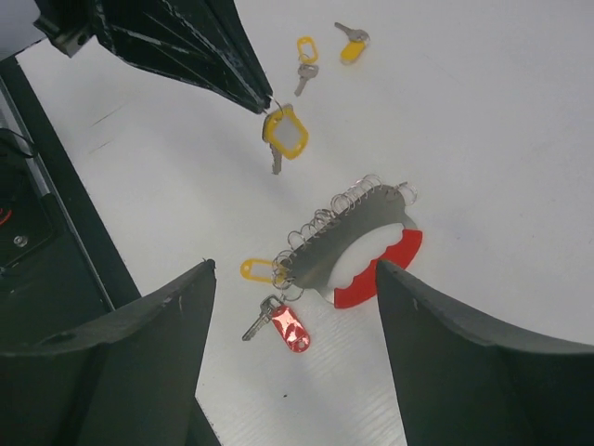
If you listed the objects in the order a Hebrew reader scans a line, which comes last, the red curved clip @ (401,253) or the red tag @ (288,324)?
The red tag
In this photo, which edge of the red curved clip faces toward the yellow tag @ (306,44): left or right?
Left
